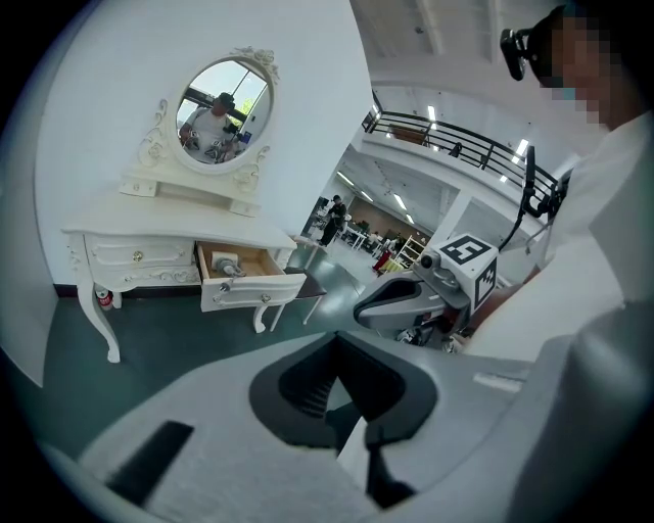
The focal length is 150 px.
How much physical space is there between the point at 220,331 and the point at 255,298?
78.4 centimetres

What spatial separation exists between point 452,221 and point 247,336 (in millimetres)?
3061

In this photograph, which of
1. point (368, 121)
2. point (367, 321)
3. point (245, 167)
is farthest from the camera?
point (368, 121)

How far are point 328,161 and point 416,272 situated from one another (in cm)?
127.9

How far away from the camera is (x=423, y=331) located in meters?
0.192

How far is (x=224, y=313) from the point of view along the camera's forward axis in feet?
3.568

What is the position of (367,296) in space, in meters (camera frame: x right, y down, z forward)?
(0.050, 0.047, 0.199)

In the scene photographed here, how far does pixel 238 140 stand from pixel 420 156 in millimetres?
3036

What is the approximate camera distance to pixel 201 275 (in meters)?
0.434

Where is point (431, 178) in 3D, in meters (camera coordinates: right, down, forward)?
(1.879, -1.536, 2.341)

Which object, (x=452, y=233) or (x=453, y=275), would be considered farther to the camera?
(x=452, y=233)

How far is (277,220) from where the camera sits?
1.172 meters

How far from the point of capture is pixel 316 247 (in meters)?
1.462

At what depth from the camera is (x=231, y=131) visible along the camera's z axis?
61.7 cm

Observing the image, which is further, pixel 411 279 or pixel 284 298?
pixel 284 298

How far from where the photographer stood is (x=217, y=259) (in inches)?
20.42

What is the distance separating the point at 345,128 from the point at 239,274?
1358mm

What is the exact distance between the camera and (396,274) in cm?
22.4

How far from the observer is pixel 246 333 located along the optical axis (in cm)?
106.1

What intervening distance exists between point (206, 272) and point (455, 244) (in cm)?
64.0

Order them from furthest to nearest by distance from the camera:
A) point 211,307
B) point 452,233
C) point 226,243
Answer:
point 452,233
point 226,243
point 211,307

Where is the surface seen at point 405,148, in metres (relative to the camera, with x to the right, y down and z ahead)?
(1.441, -2.161, 2.392)

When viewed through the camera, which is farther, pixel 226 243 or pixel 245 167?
pixel 245 167
